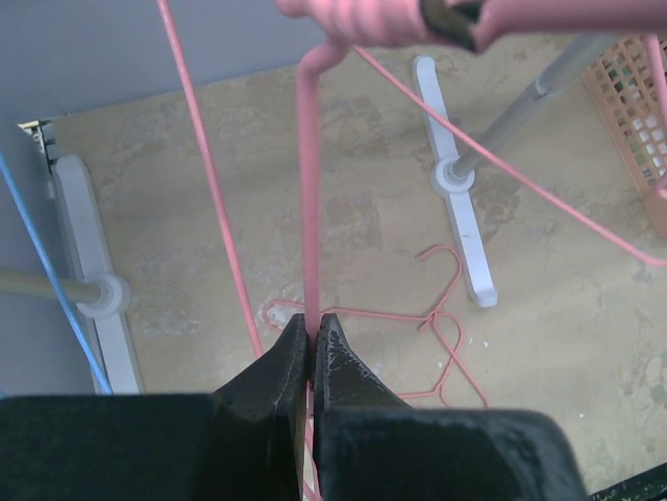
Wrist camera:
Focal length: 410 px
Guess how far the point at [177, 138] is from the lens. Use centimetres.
56.3 centimetres
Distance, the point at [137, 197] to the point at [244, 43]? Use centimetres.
25.1 centimetres
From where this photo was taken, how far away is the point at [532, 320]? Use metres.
0.571 metres
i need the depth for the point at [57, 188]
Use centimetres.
52.5 centimetres
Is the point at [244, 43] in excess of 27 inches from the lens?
no
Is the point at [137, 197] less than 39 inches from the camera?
yes
